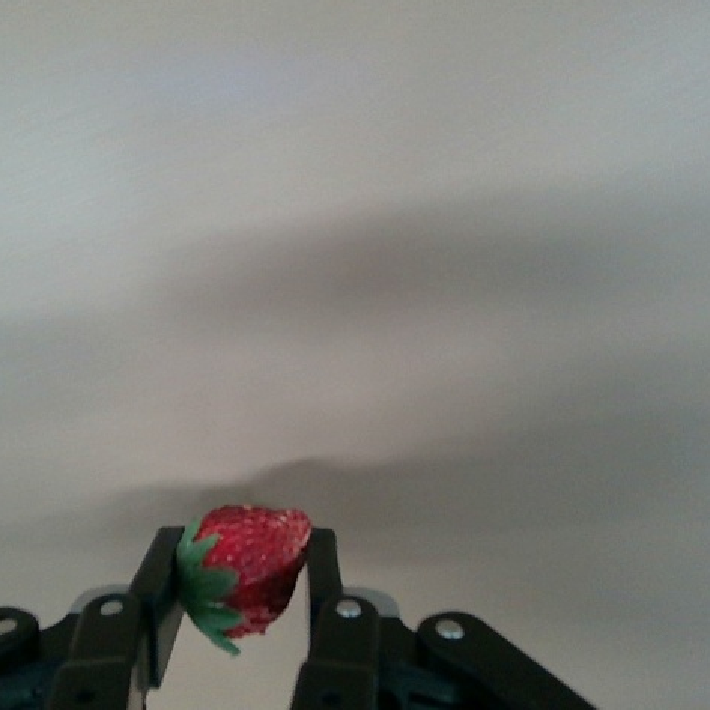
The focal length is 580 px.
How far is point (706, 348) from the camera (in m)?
0.17
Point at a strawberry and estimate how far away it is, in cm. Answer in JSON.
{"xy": [241, 558], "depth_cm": 12.8}
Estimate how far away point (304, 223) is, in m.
0.17
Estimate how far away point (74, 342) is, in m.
0.17
